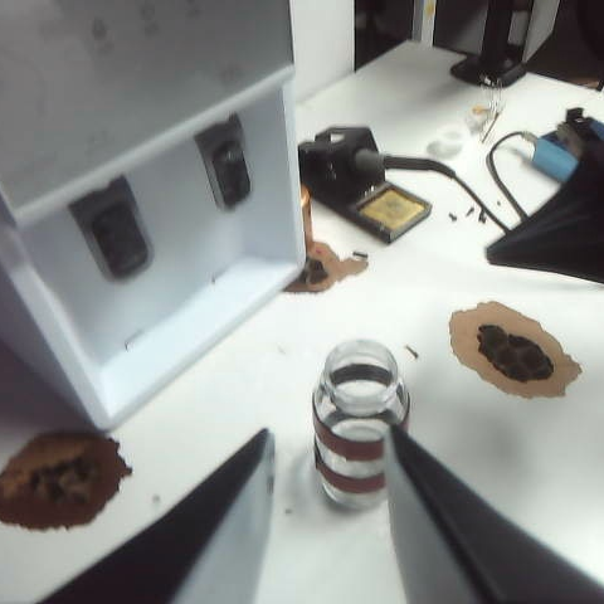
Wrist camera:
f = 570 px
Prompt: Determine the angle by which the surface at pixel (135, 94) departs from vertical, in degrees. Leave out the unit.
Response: 3

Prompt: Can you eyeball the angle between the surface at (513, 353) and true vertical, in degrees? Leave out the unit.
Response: 90

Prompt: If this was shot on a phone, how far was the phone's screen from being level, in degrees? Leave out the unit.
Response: 43

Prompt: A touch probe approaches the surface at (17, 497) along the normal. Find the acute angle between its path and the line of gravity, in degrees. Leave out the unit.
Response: 0

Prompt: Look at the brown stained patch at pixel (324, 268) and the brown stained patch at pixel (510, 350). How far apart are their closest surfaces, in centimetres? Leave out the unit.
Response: 10.3

